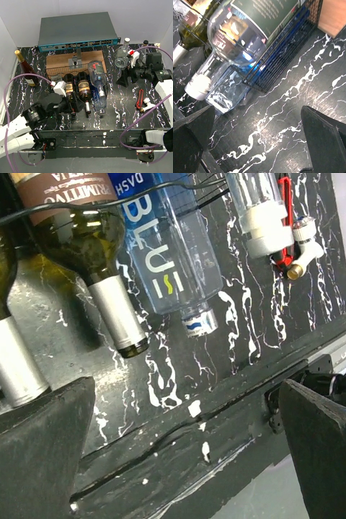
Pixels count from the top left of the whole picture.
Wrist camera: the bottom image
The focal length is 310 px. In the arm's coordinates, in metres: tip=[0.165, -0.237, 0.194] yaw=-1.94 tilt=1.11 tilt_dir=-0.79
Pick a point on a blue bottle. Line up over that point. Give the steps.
Blue bottle: at (164, 252)
Where the gripper would land: (62, 380)
Offset right in the picture ≈ 0.062 m
Offset up in the picture ≈ 0.115 m
Picture right, in the arm's axes = (cos(yaw), sin(yaw)) = (cos(-1.94), sin(-1.94)) = (-0.361, -0.933)
Picture up, in the arm's axes = (-sin(yaw), cos(yaw)) = (0.933, -0.361)
Move = offset right * picture right + offset up * picture up = 0.062 * (-0.361, -0.933) + 0.115 * (0.933, -0.361) = (0.085, -0.099) m
New position = tip + move = (0.165, -0.237) + (0.085, -0.099) = (0.250, -0.336) m
Length of the move = sqrt(0.085^2 + (-0.099)^2) = 0.130 m
Lined up to begin with (within 0.02 m)? 0.130 >= 0.02, so no
